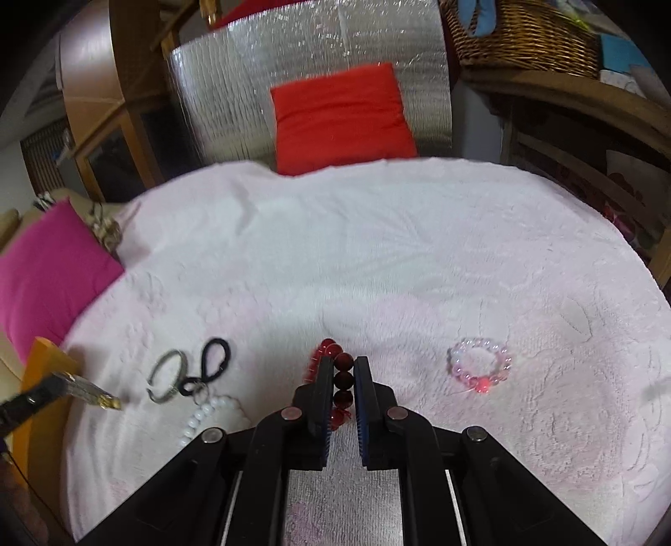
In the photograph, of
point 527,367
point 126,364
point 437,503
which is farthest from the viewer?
point 126,364

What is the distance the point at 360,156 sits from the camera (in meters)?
0.615

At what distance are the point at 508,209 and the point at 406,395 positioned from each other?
309mm

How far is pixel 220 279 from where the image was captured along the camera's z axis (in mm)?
293

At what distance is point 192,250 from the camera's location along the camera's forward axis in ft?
1.268

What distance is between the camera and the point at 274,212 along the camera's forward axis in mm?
404

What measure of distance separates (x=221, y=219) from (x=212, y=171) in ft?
0.739

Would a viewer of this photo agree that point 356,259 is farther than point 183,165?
No

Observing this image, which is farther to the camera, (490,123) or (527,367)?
(490,123)

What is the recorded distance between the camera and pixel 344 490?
12.1 centimetres

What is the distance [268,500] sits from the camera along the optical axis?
0.040 metres

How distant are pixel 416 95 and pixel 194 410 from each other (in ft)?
3.238

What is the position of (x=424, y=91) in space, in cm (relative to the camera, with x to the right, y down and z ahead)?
(28.8, -69.3, 63.4)

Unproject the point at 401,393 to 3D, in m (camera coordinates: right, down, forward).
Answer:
(0.041, 0.065, 0.160)

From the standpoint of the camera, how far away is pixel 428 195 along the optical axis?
0.355 meters

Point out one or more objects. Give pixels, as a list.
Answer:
- red bracelet (342, 378)

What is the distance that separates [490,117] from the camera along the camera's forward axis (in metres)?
0.684

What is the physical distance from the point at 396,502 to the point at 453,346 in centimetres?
11.7
